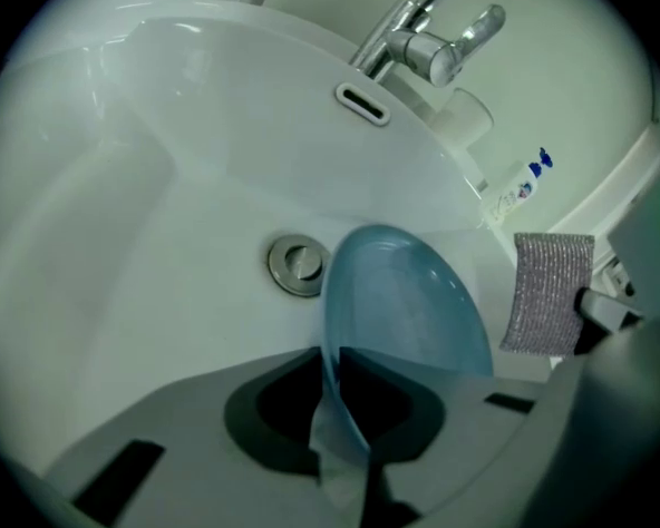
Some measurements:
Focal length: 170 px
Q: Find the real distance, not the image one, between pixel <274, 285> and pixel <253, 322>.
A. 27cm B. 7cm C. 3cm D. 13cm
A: C. 3cm
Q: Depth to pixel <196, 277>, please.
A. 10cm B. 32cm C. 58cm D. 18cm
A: A. 10cm
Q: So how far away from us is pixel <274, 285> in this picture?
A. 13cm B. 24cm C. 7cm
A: A. 13cm
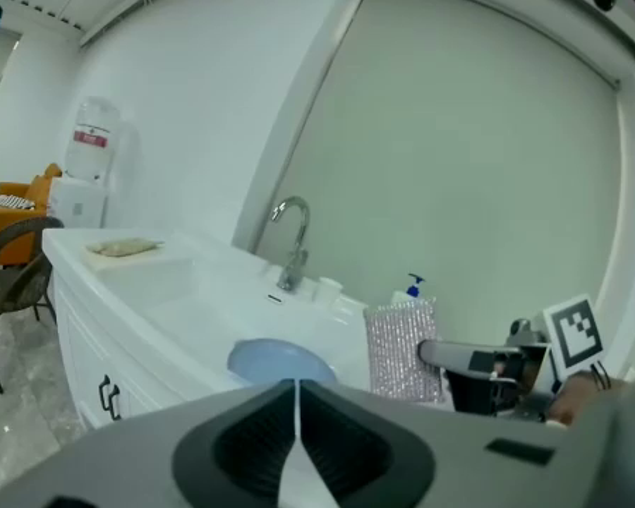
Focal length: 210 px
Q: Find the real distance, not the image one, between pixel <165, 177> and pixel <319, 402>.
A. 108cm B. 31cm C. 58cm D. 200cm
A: A. 108cm
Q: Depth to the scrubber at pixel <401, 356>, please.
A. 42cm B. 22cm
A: B. 22cm
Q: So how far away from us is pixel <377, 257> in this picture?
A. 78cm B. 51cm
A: A. 78cm
